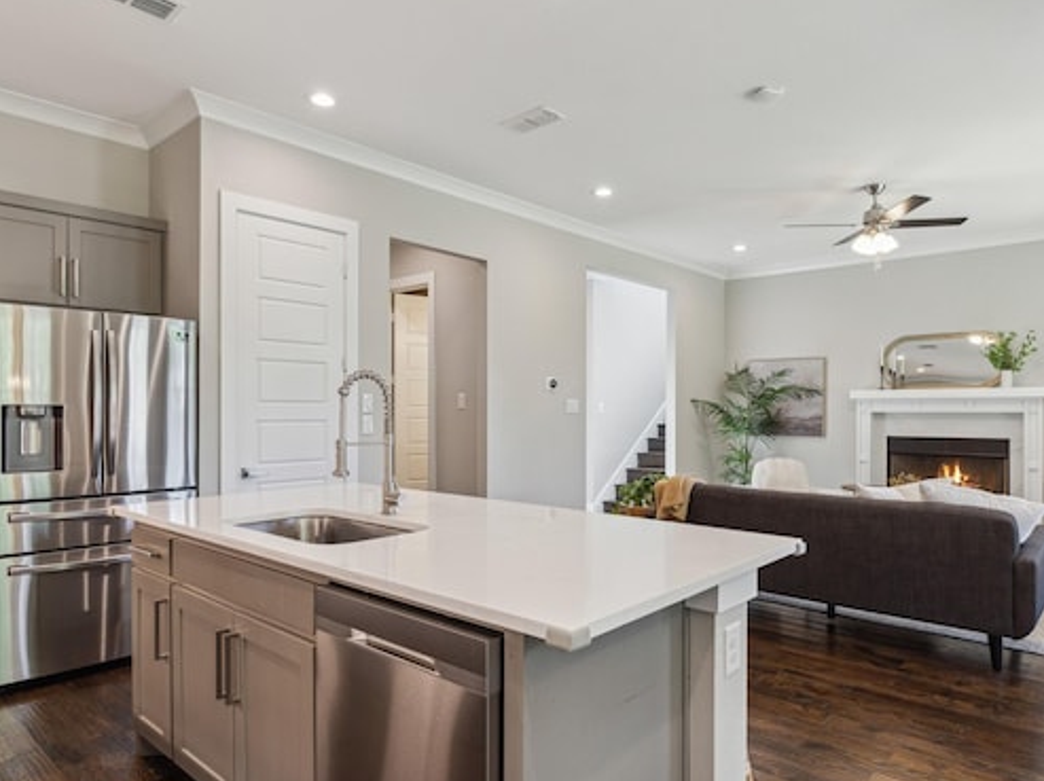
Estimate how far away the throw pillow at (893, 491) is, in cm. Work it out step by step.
Endpoints: (856, 494), (921, 491)
Real span ≈ 35.1 cm
Span in pixels = √((921 − 856)² + (494 − 491)²) = 65 px
Focal length ≈ 690 px
Depth = focal length × real span / span in pixels = 690 × 35.1 / 65 = 372.6 cm
